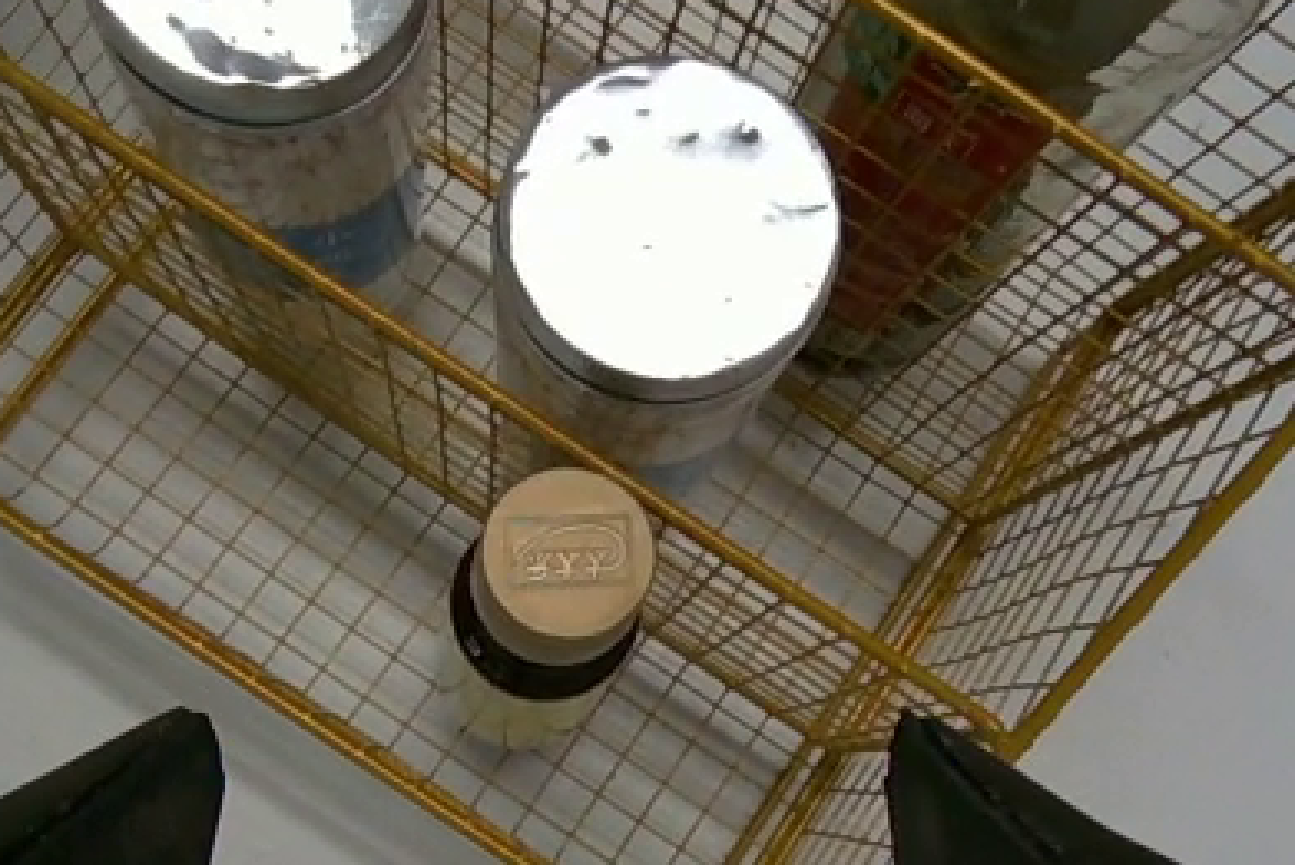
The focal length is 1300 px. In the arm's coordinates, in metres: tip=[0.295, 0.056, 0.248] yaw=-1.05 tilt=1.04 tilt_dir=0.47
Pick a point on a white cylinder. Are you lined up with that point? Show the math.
White cylinder: pixel (664, 236)
Where the gripper would land, going straight down: (518, 776)
Offset right in the picture ≈ 0.019 m
Offset up in the picture ≈ 0.085 m
Picture right, in the arm's axes = (cos(yaw), sin(yaw)) = (cos(-1.05), sin(-1.05)) = (0.498, -0.867)
Picture up, in the arm's axes = (-sin(yaw), cos(yaw)) = (0.867, 0.498)
Move = offset right * picture right + offset up * picture up = 0.019 * (0.498, -0.867) + 0.085 * (0.867, 0.498) = (0.083, 0.026) m
New position = tip + move = (0.295, 0.056) + (0.083, 0.026) = (0.378, 0.082) m
Length of the move = sqrt(0.083^2 + 0.026^2) = 0.087 m
Lined up (within 0.02 m)? 0.087 >= 0.02, so no
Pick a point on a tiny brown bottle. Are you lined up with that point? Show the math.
Tiny brown bottle: pixel (551, 608)
Where the gripper would land, going straight down: (518, 776)
Offset right in the picture ≈ 0.001 m
Offset up in the picture ≈ 0.022 m
Picture right, in the arm's axes = (cos(yaw), sin(yaw)) = (cos(-1.05), sin(-1.05)) = (0.498, -0.867)
Picture up, in the arm's axes = (-sin(yaw), cos(yaw)) = (0.867, 0.498)
Move = offset right * picture right + offset up * picture up = 0.001 * (0.498, -0.867) + 0.022 * (0.867, 0.498) = (0.020, 0.010) m
New position = tip + move = (0.295, 0.056) + (0.020, 0.010) = (0.315, 0.066) m
Length of the move = sqrt(0.020^2 + 0.010^2) = 0.022 m
Lined up (within 0.02 m)? 0.022 >= 0.02, so no
